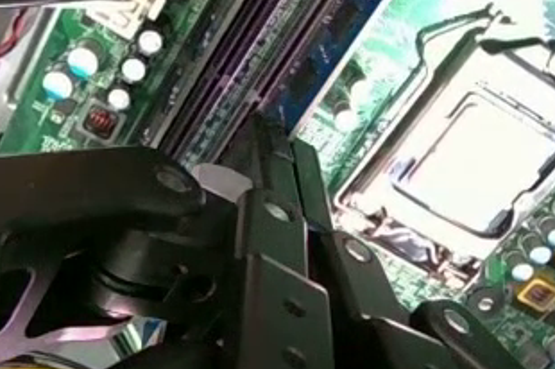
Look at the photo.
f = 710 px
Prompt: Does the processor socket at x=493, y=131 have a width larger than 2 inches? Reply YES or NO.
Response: YES.

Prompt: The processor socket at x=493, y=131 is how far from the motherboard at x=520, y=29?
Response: About 1.1 inches.

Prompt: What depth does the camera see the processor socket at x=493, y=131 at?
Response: About 7.5 inches.

